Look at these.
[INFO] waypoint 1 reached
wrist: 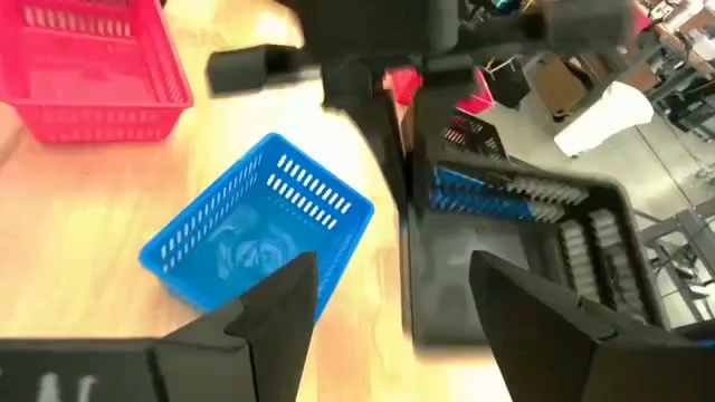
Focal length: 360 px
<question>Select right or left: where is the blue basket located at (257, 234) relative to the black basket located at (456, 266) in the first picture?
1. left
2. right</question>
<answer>1</answer>
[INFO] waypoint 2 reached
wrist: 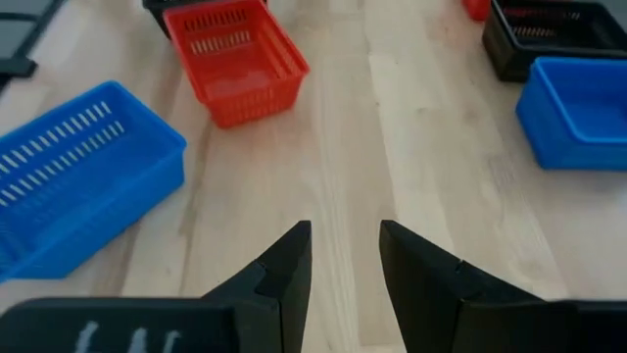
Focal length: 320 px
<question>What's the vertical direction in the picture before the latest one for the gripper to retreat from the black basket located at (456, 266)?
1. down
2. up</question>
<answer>2</answer>
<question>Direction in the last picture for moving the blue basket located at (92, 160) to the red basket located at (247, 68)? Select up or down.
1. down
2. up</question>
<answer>2</answer>
